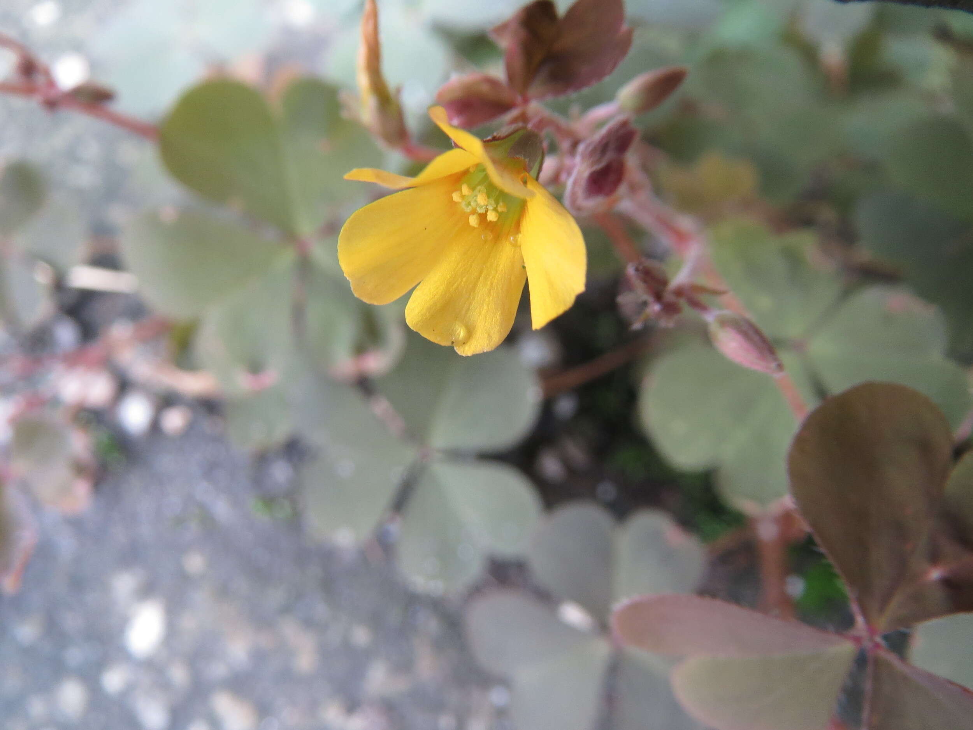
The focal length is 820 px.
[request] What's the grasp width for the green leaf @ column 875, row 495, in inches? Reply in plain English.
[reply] A grasp on the green leaf @ column 875, row 495 requires a jaw opening of about 0.3 inches.
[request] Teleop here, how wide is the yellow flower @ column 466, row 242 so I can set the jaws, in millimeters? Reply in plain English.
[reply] The real width of the yellow flower @ column 466, row 242 is roughly 11 millimeters.
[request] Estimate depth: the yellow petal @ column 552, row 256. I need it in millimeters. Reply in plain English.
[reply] From the lens, the yellow petal @ column 552, row 256 is about 33 millimeters away.
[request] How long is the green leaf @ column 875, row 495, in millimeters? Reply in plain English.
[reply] At its longest, the green leaf @ column 875, row 495 measures roughly 12 millimeters.
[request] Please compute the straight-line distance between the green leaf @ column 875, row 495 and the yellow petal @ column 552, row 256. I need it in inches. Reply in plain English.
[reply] A straight line from the green leaf @ column 875, row 495 to the yellow petal @ column 552, row 256 would be 0.8 inches long.
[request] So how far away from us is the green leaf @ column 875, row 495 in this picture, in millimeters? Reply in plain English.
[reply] The range from the camera to the green leaf @ column 875, row 495 is 41 millimeters.
